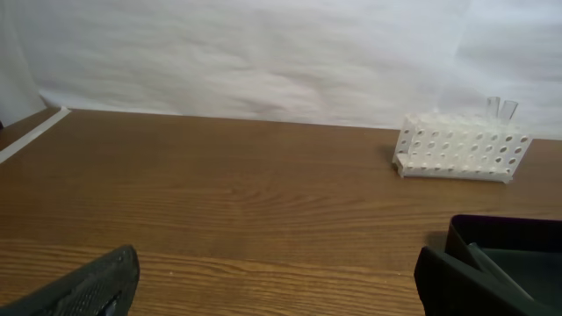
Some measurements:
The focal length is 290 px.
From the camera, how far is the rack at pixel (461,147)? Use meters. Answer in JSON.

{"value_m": 0.436}

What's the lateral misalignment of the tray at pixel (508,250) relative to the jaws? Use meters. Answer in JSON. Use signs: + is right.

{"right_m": 0.262}

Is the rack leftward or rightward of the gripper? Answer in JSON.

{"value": "right"}

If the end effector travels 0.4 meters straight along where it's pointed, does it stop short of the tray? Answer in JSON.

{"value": false}

